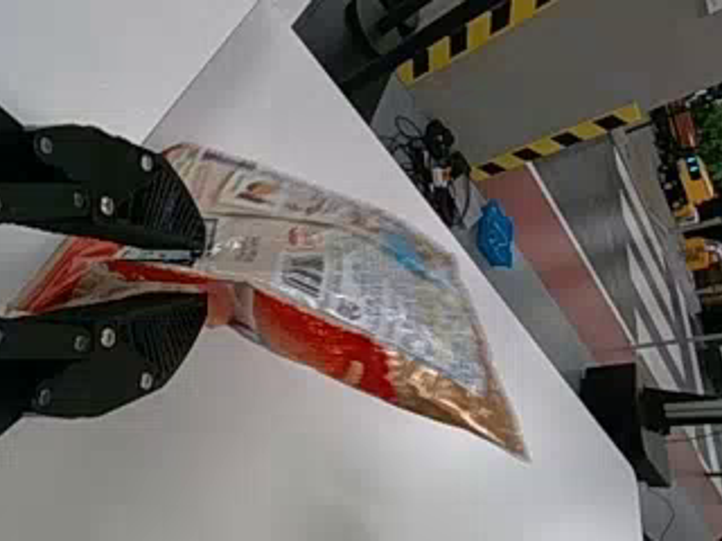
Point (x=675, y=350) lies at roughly six hundred thirty centimetres from the camera.
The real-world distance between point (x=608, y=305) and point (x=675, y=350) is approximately three hundred four centimetres.
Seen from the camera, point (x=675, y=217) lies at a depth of eight hundred ninety centimetres.
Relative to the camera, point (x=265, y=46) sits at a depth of forty-one centimetres.
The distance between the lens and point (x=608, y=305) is four hundred twelve centimetres.
